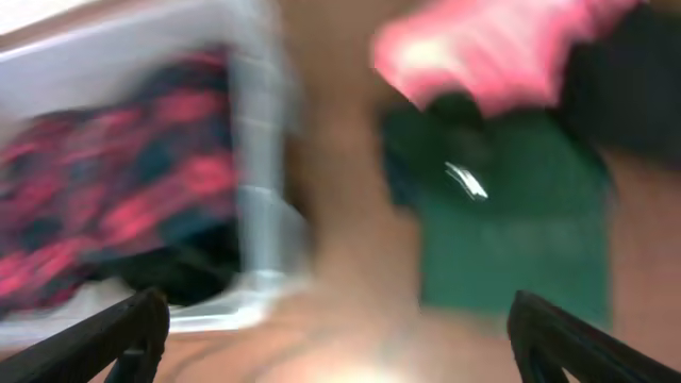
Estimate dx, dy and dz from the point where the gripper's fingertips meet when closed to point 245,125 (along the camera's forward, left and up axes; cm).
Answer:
(14.6, 6.4, 8.0)

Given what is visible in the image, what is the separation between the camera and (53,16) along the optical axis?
0.535 m

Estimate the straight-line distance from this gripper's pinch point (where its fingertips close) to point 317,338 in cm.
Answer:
26.4

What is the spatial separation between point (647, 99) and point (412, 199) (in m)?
0.195

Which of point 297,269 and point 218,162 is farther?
point 297,269

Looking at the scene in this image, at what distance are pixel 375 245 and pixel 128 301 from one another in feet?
0.895

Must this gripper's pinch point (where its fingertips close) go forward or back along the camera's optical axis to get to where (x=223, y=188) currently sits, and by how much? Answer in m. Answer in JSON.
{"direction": "forward", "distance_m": 0.159}

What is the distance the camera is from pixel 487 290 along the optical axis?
303 millimetres

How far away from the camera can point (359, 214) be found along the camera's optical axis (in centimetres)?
34.9

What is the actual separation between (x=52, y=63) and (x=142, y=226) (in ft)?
0.687

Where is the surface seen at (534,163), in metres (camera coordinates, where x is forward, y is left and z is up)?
(0.311, -0.179, 0.024)

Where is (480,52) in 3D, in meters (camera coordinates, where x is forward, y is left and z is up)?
(0.291, -0.121, 0.117)

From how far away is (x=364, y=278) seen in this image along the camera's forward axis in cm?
33.5

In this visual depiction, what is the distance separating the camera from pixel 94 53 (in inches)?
12.87

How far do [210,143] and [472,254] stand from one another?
24.5 cm

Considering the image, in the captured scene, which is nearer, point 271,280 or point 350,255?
point 271,280

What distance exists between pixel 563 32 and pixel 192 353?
0.463 metres

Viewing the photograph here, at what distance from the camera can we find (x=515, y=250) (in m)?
0.304

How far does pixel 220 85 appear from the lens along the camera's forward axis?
11.68 inches

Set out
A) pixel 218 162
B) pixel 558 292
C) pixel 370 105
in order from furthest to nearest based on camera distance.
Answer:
1. pixel 370 105
2. pixel 558 292
3. pixel 218 162

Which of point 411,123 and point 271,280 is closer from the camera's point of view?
point 271,280

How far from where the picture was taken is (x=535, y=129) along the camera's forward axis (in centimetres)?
31.3

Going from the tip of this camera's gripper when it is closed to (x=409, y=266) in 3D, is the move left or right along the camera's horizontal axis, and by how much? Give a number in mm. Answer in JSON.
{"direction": "right", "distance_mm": 68}

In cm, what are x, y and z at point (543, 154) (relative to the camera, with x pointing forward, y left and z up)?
(31.0, -18.6, 3.2)

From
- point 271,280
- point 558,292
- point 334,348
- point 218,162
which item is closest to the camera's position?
point 271,280

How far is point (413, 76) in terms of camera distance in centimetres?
31.7

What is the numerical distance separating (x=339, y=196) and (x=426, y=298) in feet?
0.423
